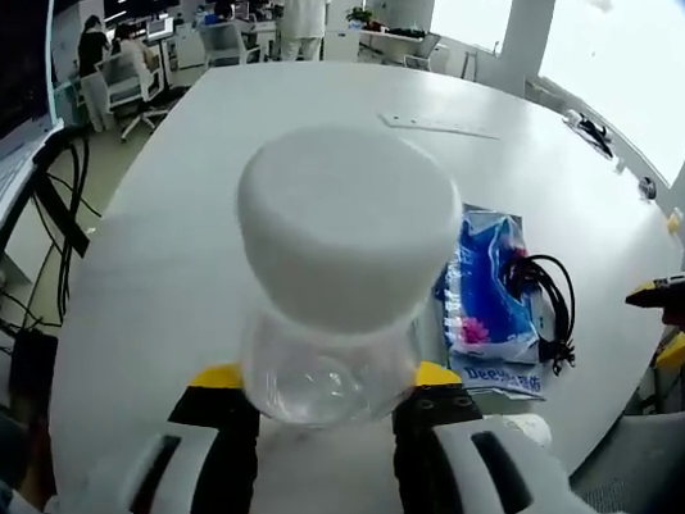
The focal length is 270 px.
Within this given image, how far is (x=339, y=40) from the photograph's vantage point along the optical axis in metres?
2.338

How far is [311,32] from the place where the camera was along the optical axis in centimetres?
186.9

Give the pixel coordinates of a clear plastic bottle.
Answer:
(329, 368)

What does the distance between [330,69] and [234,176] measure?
0.628m

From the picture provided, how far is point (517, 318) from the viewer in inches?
6.82

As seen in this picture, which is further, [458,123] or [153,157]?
[458,123]

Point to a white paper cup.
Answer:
(527, 427)

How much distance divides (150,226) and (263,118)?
29.0cm

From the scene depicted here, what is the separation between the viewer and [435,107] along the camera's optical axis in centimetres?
56.6

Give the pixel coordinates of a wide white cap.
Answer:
(348, 224)

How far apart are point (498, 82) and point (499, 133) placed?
128.4 cm

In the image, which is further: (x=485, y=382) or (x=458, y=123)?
(x=458, y=123)

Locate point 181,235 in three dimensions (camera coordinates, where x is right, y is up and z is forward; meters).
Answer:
(-0.167, 0.021, 0.245)

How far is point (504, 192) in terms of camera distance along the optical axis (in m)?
0.358

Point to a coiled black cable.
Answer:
(540, 301)

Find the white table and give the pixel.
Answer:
[228, 208]

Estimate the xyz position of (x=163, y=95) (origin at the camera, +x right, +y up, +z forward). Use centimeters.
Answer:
(-182.1, 165.1, 195.3)

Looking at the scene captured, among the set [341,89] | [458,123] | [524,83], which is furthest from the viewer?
[524,83]

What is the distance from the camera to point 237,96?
0.502m

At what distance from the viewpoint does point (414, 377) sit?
0.090 m

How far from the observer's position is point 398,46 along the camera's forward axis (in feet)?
8.892

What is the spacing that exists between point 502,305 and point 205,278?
9.94 inches

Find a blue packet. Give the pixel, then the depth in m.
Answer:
(488, 300), 0.200 m
